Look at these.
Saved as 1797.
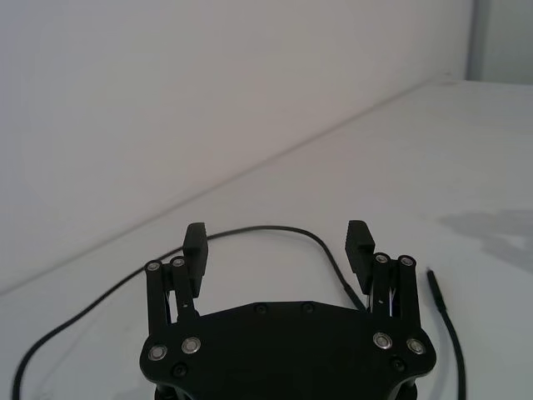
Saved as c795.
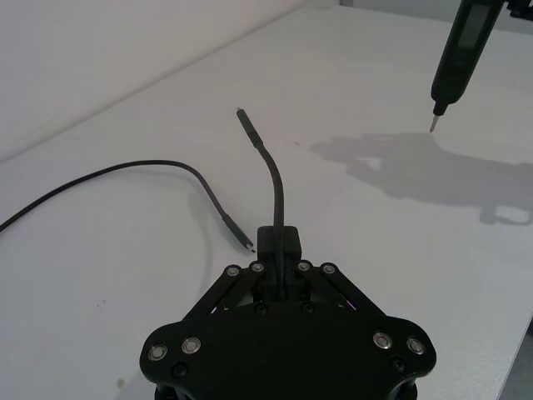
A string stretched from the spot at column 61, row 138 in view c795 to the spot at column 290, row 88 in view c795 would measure 30.2 cm.
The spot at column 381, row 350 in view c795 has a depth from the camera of 9.4 cm.
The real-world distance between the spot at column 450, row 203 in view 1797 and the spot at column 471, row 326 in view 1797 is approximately 15.6 cm.
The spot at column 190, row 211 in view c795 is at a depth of 30.4 cm.
